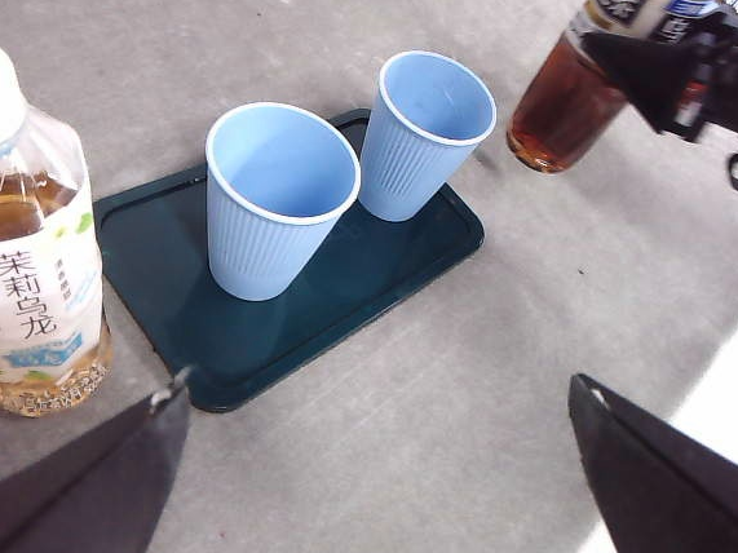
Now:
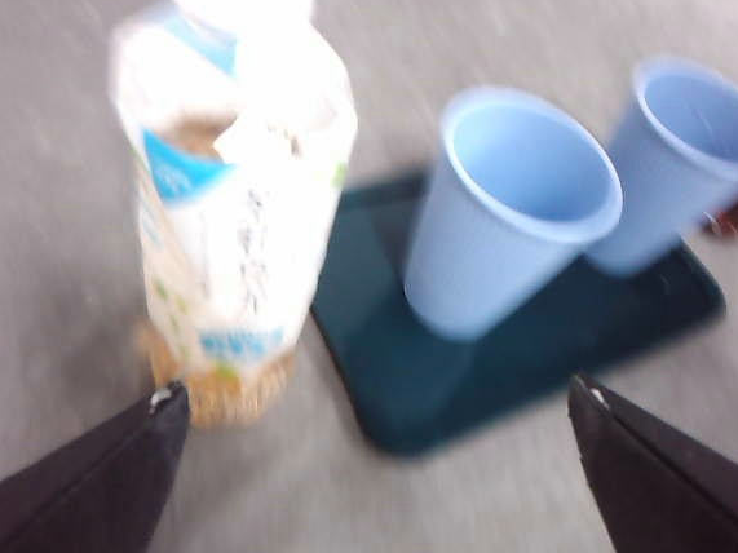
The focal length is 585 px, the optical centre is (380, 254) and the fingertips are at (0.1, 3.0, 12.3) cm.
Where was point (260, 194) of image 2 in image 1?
[13, 255]
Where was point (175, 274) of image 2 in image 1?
out of view
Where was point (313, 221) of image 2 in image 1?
[73, 259]
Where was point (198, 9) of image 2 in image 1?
out of view
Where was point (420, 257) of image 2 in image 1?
[213, 246]
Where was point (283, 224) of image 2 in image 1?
[43, 269]
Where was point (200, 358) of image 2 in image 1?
[11, 369]
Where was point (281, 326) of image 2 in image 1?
[76, 332]
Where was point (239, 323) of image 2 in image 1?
[33, 341]
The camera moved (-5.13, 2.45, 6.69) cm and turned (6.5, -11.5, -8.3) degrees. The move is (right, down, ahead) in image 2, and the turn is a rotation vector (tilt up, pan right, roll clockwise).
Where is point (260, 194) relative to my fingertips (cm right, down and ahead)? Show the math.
Same point in image 1: (13, 255)
Lens distortion: small
Without the rotation = (13, 255) rotated by (-6.5, 11.5, 8.3) degrees = (158, 278)
Shift in x = 158 - 260 = -102 px
Pixels from centre = 158 - 380 = -222 px
Depth = (focal length · move right - pixels from centre · move ahead) / shift = (585 · (-5.13) - (-222) · 6.69) / (-102) = (-3001.05 - (-1485.18)) / (-102) = -1515.87 / (-102) = 14.9 cm
Right of the camera = (x - centre x) · depth / focal length = (260 - 380) · 14.9 / 585 = -3.1 cm
Down from the camera = (y - centre y) · depth / focal length = (194 - 254) · 14.9 / 585 = -1.5 cm
From the fingertips = (right, down, depth) - fingertips = (-3.1, -1.5, 14.9) - (0.1, 3.0, 12.3) = (-3.2, -4.5, 2.6) cm
Would the fingertips close on that exact spot? no
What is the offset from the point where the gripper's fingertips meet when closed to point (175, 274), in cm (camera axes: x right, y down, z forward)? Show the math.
Same point in image 1: out of view, so can't triangulate
Depth ≈ 18.5 cm
Right of the camera = (x - centre x) · depth / focal length = (175 - 380) · 18.5 / 585 = -6.5 cm
Down from the camera = (y - centre y) · depth / focal length = (274 - 254) · 18.5 / 585 = 0.6 cm
From the fingertips = (right, down, depth) - fingertips = (-6.5, 0.6, 18.5) - (0.1, 3.0, 12.3) = (-6.6, -2.4, 6.2) cm
Would the fingertips close on that exact spot? no
